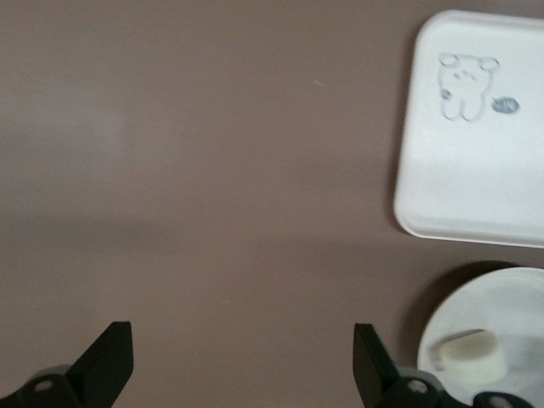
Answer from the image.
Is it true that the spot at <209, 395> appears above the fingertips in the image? Nope
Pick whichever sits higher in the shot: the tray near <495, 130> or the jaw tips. The tray near <495, 130>
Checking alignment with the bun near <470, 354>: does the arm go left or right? Right
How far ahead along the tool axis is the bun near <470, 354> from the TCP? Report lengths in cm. Roughly 24 cm
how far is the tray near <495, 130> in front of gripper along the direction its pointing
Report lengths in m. Roughly 0.22 m
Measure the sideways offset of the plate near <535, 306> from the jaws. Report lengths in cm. Right: 30 cm
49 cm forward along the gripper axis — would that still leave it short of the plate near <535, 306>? Nope
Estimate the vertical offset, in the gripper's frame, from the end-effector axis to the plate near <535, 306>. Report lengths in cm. Down: 7 cm
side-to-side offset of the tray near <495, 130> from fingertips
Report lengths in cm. Right: 24 cm
